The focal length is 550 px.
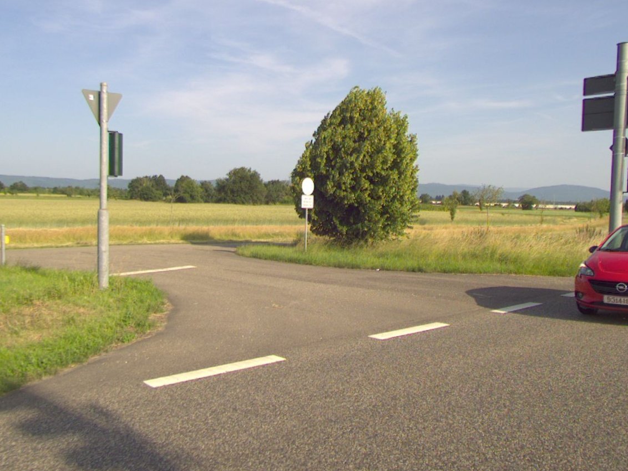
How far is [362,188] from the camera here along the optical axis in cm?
2297

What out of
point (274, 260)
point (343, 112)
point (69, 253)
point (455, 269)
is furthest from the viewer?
point (343, 112)

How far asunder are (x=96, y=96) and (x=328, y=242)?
13316 millimetres

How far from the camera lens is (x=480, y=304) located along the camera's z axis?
999 cm

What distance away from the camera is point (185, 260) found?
1815cm

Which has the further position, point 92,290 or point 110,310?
point 92,290

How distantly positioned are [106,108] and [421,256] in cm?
1095

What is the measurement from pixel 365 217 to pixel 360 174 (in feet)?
5.42

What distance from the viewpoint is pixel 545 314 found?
9069mm

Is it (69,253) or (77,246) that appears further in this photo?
(77,246)

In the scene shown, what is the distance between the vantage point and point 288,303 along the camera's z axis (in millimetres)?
10012

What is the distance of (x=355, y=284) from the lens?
40.7ft

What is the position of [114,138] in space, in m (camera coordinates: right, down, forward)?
(-4.04, -1.87, 10.82)

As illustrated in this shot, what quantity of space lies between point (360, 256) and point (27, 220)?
38.4m

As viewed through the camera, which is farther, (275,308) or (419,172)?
(419,172)

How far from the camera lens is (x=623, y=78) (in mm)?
18620

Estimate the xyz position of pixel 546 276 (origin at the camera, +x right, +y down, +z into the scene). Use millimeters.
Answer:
(5893, 1004, 14521)

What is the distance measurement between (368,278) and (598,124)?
11287 mm

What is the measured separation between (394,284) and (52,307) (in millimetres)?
7176

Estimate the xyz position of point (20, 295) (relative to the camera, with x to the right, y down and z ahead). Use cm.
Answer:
(-511, 100, 928)

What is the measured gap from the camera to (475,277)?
14.1m

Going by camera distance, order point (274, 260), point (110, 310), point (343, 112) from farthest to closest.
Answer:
point (343, 112) > point (274, 260) > point (110, 310)

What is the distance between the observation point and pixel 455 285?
12.6 metres
